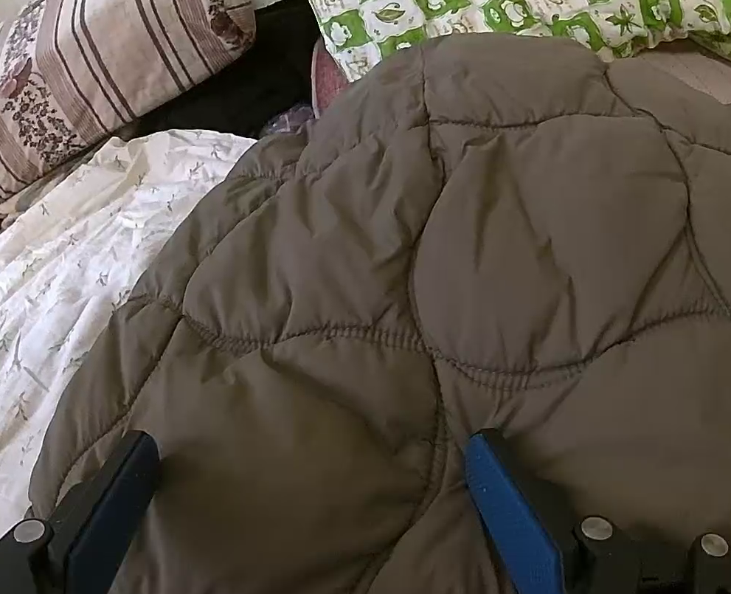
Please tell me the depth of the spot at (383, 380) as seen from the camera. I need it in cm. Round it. About 13 cm
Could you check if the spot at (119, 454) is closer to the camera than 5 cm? No
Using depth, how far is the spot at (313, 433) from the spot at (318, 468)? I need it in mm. About 10 mm
